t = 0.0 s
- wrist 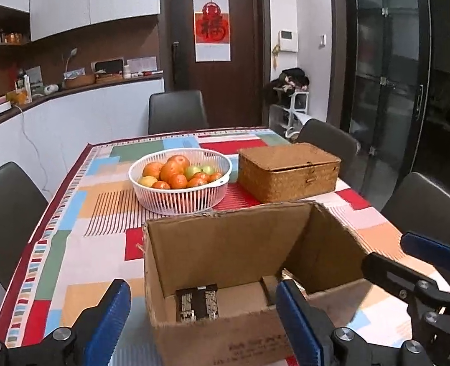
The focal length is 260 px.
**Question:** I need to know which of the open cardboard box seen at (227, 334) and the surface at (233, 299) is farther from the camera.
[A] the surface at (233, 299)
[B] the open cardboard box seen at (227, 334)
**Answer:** [A] the surface at (233, 299)

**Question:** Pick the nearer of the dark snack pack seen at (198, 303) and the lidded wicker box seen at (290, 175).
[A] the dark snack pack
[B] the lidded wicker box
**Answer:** [A] the dark snack pack

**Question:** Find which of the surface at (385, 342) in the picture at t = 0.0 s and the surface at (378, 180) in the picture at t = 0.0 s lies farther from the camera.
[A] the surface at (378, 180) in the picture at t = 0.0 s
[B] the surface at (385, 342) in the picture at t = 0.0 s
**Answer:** [A] the surface at (378, 180) in the picture at t = 0.0 s

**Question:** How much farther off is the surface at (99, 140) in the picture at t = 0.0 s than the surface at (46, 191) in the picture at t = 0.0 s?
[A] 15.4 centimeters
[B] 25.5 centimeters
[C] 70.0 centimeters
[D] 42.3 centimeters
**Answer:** [D] 42.3 centimeters

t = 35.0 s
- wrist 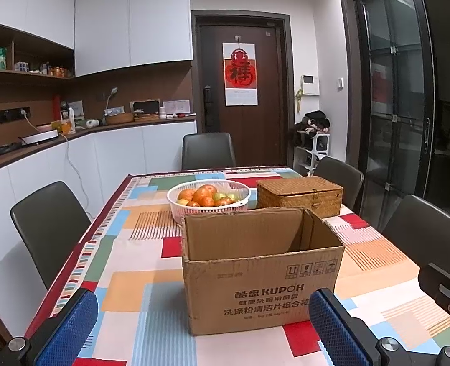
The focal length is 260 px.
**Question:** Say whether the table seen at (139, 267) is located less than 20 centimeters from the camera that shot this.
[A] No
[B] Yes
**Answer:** [A] No

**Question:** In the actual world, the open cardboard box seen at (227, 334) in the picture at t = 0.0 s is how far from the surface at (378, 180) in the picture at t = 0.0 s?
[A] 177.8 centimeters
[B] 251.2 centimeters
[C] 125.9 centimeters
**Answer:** [A] 177.8 centimeters

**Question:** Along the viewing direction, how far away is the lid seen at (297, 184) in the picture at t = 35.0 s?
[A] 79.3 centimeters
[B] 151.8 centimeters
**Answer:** [A] 79.3 centimeters

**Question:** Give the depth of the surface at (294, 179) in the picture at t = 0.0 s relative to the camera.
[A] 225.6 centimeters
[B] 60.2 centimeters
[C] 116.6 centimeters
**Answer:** [B] 60.2 centimeters

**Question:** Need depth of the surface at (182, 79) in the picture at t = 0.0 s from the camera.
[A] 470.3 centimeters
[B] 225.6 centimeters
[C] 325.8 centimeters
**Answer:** [B] 225.6 centimeters

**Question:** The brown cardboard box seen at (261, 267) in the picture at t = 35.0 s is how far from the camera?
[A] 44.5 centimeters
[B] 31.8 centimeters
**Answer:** [B] 31.8 centimeters

